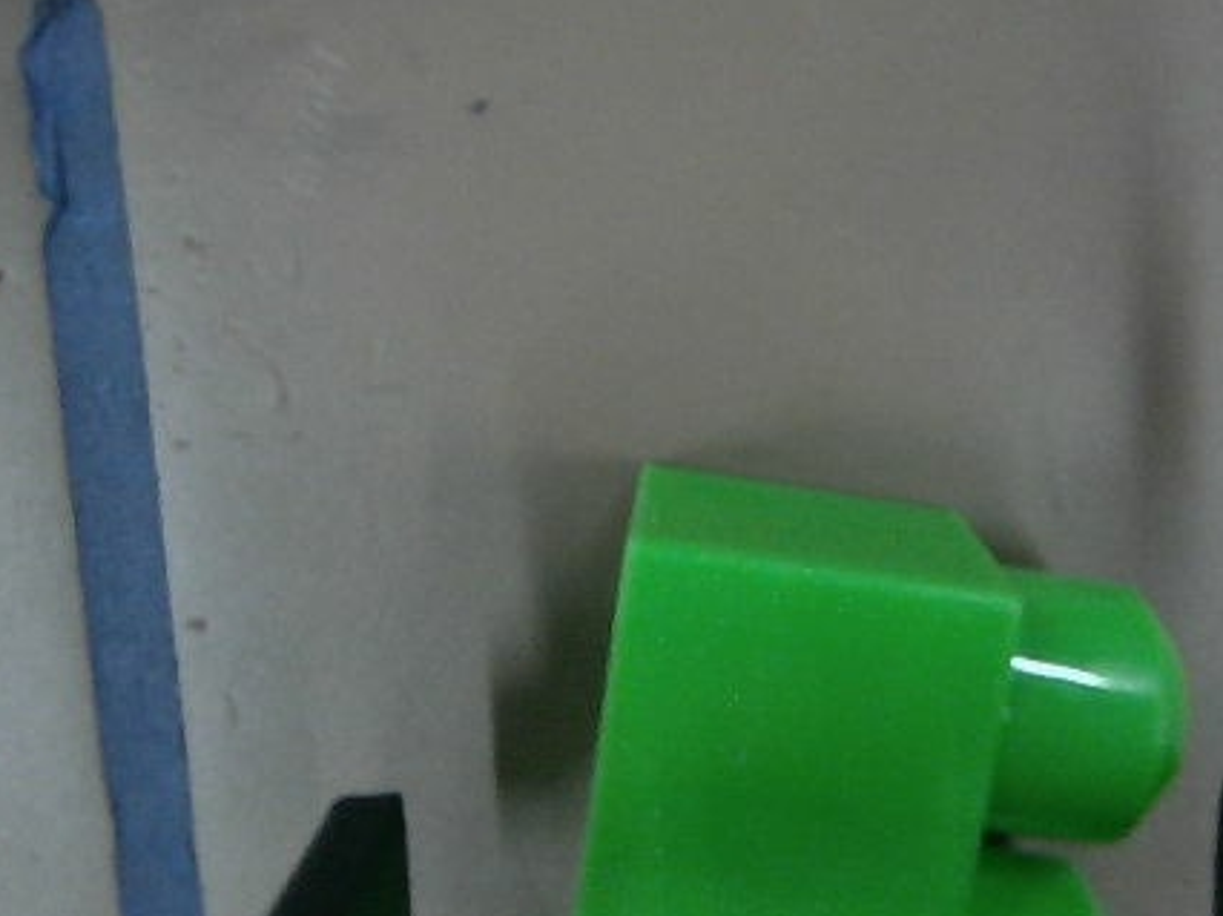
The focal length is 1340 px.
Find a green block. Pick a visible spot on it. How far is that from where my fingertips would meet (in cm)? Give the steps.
Where the fingertips would meet: at (804, 819), depth ≈ 16.0 cm
Green block: at (845, 699), depth ≈ 12.4 cm
Ahead = object depth − fingertip depth = 12.4 − 16.0 = -3.6 cm
Right of the fingertips ≈ 0.1 cm
Down from the fingertips ≈ -2.4 cm
Distance = √(ahead² + right² + down²) = √((-3.6)² + 0.1² + (-2.4)²) = 4.3 cm
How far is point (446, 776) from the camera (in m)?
0.160
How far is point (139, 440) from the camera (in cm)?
15.5
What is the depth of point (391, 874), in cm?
13.9
